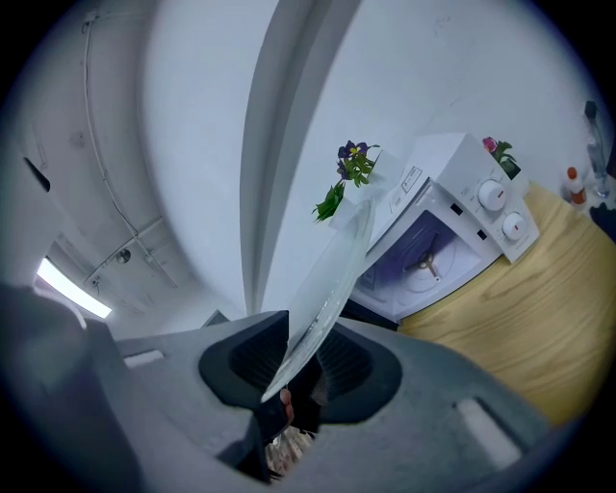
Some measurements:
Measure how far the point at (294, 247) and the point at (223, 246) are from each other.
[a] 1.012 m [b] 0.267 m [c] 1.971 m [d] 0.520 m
[d]
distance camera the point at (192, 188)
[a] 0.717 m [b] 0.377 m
[a]
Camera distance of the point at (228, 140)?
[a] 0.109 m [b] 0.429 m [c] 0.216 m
[b]
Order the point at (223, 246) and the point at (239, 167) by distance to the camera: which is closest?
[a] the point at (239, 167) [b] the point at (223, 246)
[a]
